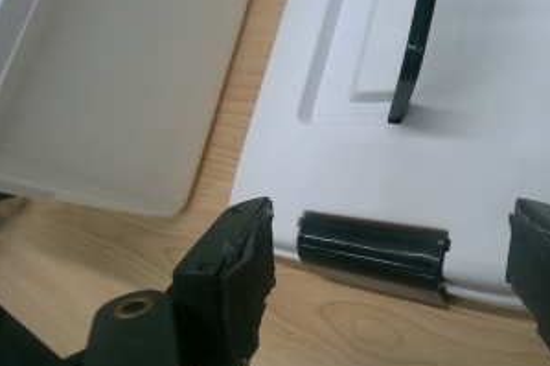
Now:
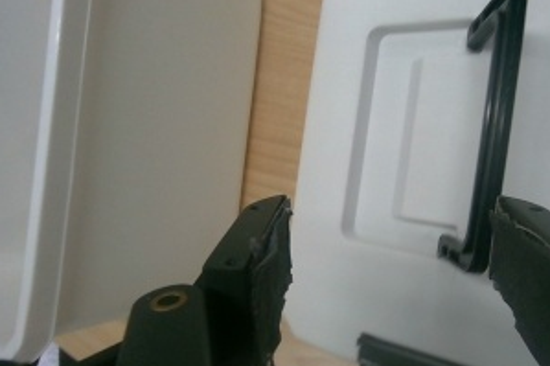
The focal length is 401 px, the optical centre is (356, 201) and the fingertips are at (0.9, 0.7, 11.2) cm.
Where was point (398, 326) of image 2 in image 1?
[340, 198]
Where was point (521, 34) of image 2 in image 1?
out of view
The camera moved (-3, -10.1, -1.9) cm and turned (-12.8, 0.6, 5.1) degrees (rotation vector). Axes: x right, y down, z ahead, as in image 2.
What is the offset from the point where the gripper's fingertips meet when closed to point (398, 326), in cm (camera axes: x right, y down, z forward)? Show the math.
Match in image 1: (340, 198)
Lens distortion: small
Without the rotation = (340, 198) rotated by (12.8, -0.6, -5.1) degrees = (331, 109)
Parallax in y = 109 − 326 = -217 px
Pixels from centre = 109 − 201 = -92 px
Depth = (focal length × move down − pixels from centre × move ahead) ÷ parallax = (401 × (-10.1) − (-92) × (-1.9)) ÷ (-217) = (-4050.1 − 174.8) ÷ (-217) = -4224.9 ÷ (-217) = 19.5 cm
Right of the camera = (x − centre x) × depth ÷ focal length = (398 − 356) × 19.5 ÷ 401 = 2.0 cm
Down from the camera = (y − centre y) × depth ÷ focal length = (326 − 201) × 19.5 ÷ 401 = 6.1 cm
From the fingertips = (right, down, depth) − fingertips = (2.0, 6.1, 19.5) − (0.9, 0.7, 11.2) = (1.1, 5.4, 8.3) cm
Between the fingers? no
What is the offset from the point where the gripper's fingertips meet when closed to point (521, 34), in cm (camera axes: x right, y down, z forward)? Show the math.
Match in image 1: out of view, so can't triangulate
Depth by eye ≈ 13.7 cm
Right of the camera = (x − centre x) × depth ÷ focal length = (521 − 356) × 13.7 ÷ 401 = 5.6 cm
Down from the camera = (y − centre y) × depth ÷ focal length = (34 − 201) × 13.7 ÷ 401 = -5.7 cm
From the fingertips = (right, down, depth) − fingertips = (5.6, -5.7, 13.7) − (0.9, 0.7, 11.2) = (4.7, -6.4, 2.5) cm
Between the fingers? no
